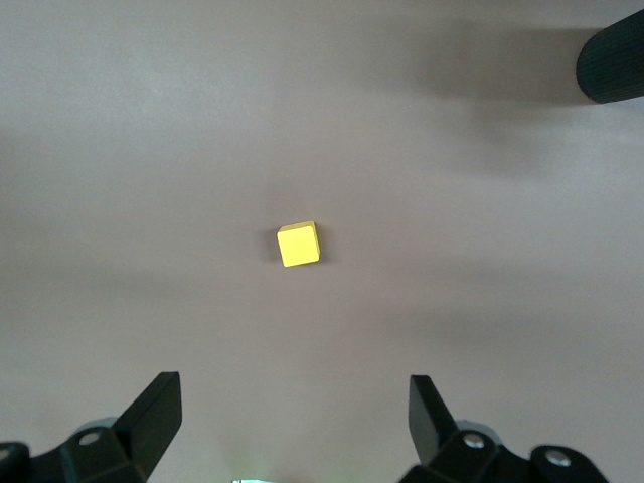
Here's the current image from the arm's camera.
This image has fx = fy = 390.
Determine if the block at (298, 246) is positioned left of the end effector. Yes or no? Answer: Yes.
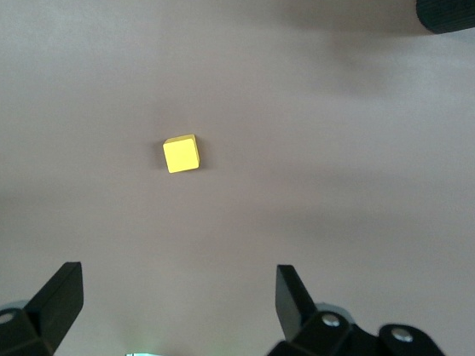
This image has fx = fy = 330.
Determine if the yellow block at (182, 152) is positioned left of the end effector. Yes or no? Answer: Yes.
